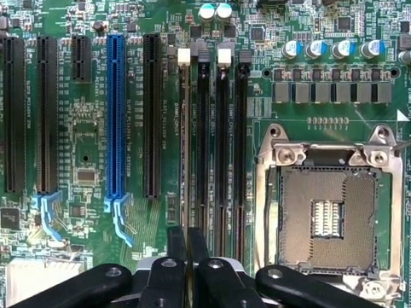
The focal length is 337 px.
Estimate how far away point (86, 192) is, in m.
0.198
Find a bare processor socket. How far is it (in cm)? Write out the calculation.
Position in the image: (324, 213)
Edge pixels: (256, 213), (401, 215)
Size in the image = √((401 − 256)² + (215 − 213)²) = 145 px
Real size ≈ 7.7 cm
Depth = focal length × real size / size in the image = 337 × 7.7 / 145 = 17.9 cm
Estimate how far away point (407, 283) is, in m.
0.180
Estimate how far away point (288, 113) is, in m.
0.185
